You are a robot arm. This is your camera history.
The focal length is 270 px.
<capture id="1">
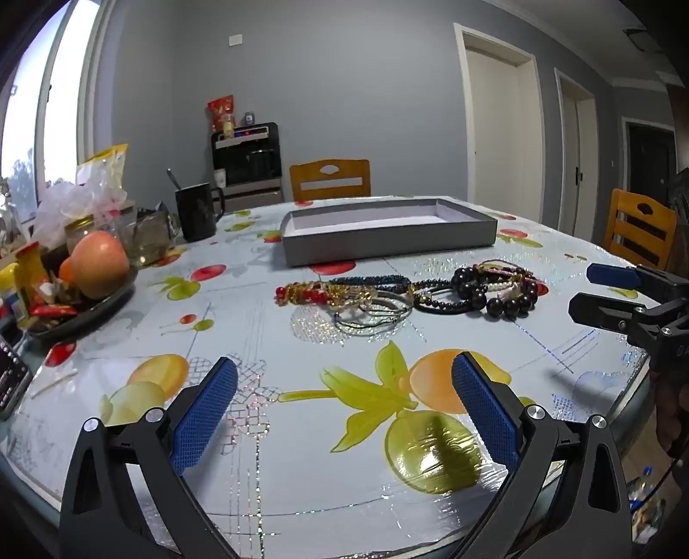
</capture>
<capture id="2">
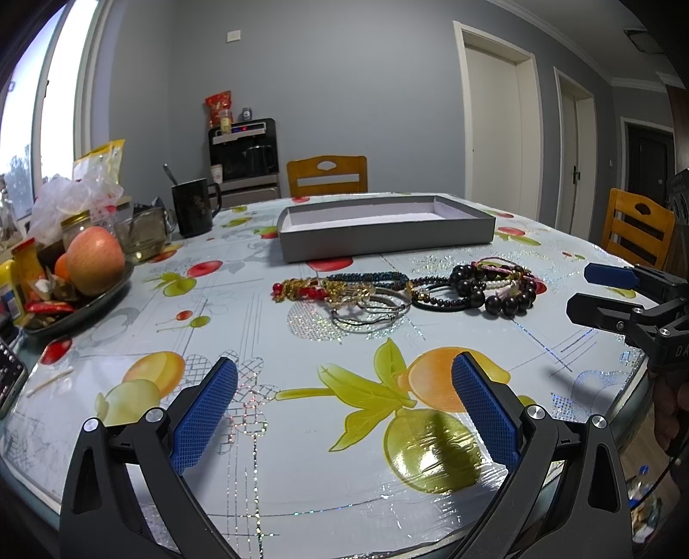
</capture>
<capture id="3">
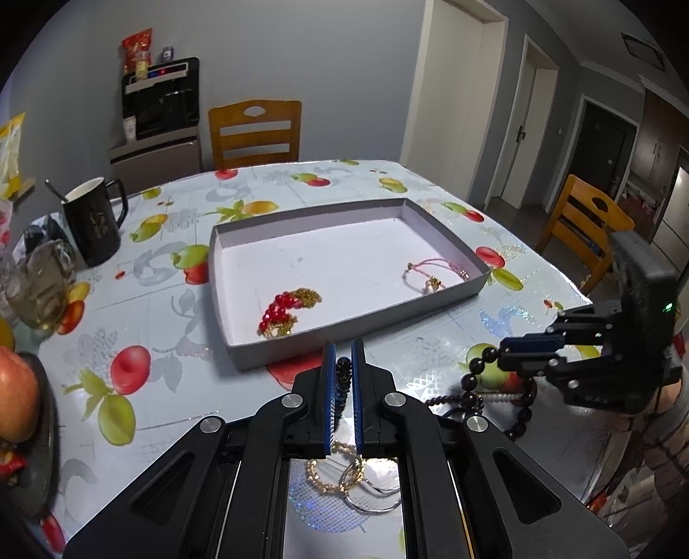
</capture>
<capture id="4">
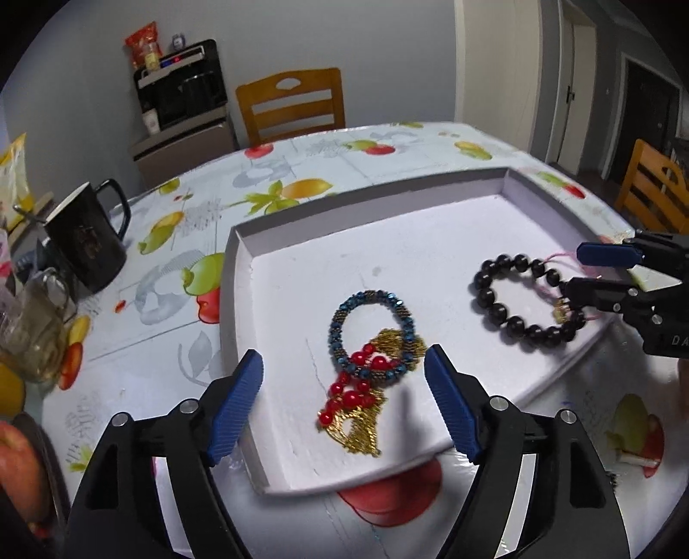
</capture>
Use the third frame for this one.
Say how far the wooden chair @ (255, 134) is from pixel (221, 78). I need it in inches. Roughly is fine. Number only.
16

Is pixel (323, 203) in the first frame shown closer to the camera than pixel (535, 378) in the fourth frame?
no

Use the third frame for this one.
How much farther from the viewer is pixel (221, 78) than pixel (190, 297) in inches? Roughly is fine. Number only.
25

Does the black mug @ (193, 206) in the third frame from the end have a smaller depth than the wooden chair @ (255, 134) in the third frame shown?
yes

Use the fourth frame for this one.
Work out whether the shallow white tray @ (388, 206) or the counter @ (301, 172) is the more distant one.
counter

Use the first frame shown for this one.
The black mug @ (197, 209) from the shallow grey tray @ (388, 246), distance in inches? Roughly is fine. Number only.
16

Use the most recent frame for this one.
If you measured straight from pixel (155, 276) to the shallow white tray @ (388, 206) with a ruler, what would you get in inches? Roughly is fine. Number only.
10

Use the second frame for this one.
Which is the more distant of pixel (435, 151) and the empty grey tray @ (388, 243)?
pixel (435, 151)

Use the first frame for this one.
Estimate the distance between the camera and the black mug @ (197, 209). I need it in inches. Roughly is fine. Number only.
18

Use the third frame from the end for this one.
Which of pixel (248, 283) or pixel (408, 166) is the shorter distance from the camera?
pixel (248, 283)

